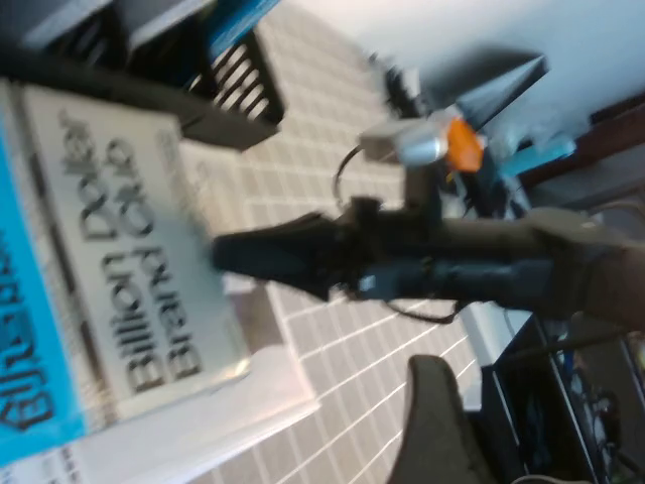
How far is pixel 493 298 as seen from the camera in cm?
39.0

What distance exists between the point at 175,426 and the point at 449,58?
112.7 centimetres

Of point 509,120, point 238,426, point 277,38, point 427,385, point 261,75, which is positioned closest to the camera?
point 427,385

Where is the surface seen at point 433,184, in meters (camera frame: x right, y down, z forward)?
(0.069, -0.040, 0.366)

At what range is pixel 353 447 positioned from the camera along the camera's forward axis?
1.852 ft

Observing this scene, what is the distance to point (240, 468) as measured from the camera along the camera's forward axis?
423 millimetres

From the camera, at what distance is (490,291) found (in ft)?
1.26

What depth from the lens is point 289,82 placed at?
0.80 meters

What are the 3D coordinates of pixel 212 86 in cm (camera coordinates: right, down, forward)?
(-7.8, -12.1, 45.0)

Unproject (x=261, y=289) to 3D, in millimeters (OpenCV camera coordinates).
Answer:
(-44, 31, 466)

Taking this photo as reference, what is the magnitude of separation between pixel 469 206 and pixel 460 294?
1014mm

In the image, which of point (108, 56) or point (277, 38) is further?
point (277, 38)

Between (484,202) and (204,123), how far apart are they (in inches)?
40.01

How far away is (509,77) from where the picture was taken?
4.808 feet

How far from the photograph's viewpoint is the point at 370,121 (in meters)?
1.03

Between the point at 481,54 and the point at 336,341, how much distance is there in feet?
3.05

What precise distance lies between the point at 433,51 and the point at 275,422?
39.21 inches

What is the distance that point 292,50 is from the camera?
852 millimetres

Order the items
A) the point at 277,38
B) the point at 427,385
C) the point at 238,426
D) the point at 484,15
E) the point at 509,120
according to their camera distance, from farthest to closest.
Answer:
the point at 509,120 → the point at 484,15 → the point at 277,38 → the point at 238,426 → the point at 427,385

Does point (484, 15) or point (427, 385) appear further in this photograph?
point (484, 15)

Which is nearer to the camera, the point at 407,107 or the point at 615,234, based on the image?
the point at 615,234

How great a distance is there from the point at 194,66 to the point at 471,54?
38.68 inches

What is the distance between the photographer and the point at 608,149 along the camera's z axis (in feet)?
7.73
